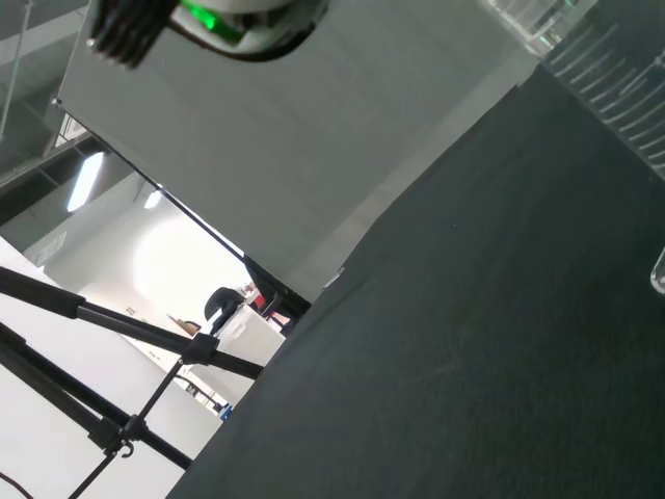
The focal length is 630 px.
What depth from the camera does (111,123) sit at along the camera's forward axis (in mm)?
2211

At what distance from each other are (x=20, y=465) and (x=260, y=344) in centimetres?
101.6

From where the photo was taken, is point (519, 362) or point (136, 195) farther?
point (136, 195)

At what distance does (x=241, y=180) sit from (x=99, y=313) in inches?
51.08

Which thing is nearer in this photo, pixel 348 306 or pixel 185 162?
pixel 348 306

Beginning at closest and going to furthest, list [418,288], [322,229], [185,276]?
[418,288] → [322,229] → [185,276]

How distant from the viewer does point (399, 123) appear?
166.5cm

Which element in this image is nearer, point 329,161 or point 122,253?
point 329,161

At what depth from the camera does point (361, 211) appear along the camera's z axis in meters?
1.911

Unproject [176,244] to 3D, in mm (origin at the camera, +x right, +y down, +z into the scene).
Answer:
(-1568, -57, 6260)

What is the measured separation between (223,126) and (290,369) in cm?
148.2

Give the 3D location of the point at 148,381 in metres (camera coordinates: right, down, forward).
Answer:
(-0.666, 0.464, 2.268)

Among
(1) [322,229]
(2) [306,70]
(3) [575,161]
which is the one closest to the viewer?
(3) [575,161]

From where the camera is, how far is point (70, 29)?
5606 mm

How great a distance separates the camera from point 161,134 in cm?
210.2

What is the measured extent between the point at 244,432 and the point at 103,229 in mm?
6190

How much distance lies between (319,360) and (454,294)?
200mm

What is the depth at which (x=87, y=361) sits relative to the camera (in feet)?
7.143

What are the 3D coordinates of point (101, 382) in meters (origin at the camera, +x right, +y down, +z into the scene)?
(-0.786, 0.442, 2.148)

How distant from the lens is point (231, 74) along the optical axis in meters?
1.807

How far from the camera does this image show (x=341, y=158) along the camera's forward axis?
1818 mm

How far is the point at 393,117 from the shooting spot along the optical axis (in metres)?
1.663
